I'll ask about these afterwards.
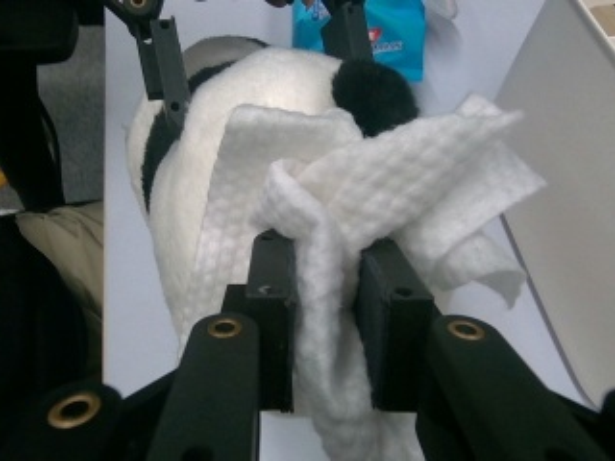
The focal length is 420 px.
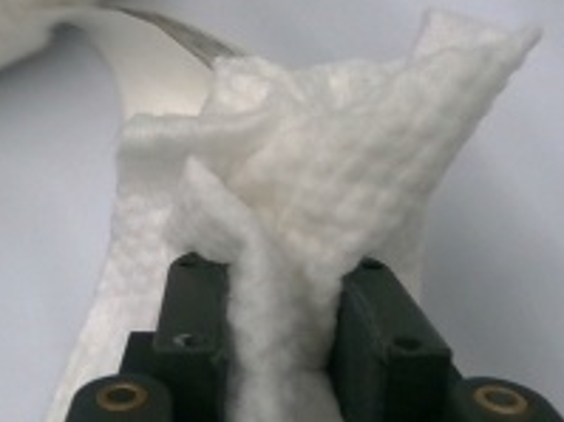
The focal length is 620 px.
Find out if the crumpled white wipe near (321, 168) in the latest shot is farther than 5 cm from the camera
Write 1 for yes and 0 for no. 1
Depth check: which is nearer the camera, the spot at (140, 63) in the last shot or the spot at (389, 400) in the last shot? The spot at (389, 400) in the last shot.
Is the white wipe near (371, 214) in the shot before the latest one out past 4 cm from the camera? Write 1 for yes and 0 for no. 1
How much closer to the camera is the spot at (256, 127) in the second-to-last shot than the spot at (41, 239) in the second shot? 6.5 cm.
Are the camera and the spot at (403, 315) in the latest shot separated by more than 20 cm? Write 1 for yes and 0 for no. 0
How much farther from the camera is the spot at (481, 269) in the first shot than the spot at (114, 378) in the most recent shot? 3.0 cm.
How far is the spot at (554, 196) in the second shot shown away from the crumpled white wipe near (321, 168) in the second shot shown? 8.9 cm.
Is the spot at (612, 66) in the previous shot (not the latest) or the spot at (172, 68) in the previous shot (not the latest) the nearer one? The spot at (172, 68) in the previous shot (not the latest).
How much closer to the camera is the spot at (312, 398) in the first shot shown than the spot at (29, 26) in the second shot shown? 6.0 cm.
